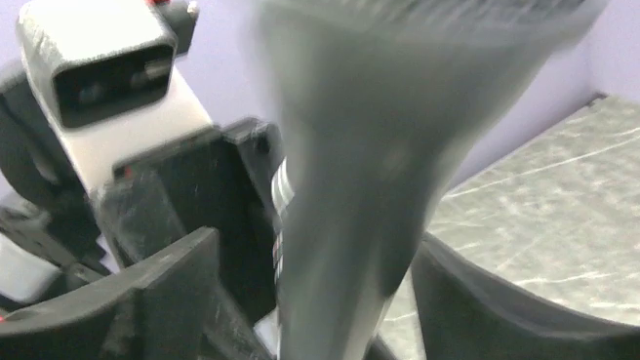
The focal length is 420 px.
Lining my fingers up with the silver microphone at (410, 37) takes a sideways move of 1.5 centimeters to the right.
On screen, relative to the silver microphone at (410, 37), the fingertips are lower.
